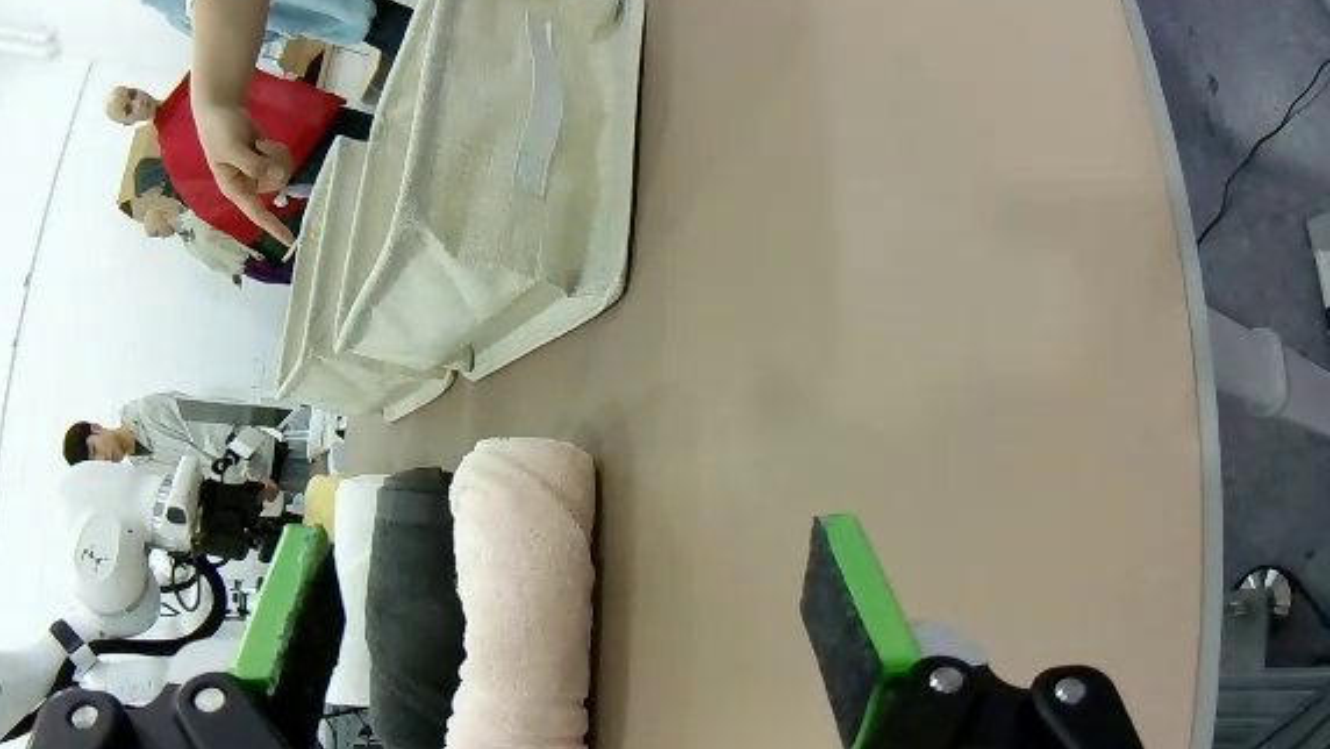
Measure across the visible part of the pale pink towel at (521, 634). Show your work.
Real size ≈ 6.3 cm
Edge pixels: (466, 633), (589, 637)
Size in pixels = √((589 - 466)² + (637 - 633)²) = 123 px
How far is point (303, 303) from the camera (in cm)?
92.8
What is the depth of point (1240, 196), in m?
0.864
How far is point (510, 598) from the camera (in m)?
0.402
